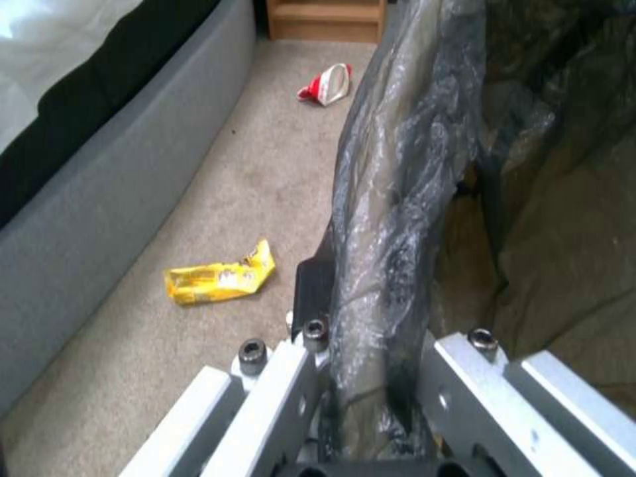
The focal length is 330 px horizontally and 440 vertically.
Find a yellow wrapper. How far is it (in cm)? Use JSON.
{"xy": [221, 279], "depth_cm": 59.7}
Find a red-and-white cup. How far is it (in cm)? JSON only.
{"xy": [328, 85], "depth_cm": 91.5}
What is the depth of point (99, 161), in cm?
54.4
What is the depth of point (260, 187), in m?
0.759
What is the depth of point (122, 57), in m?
0.596
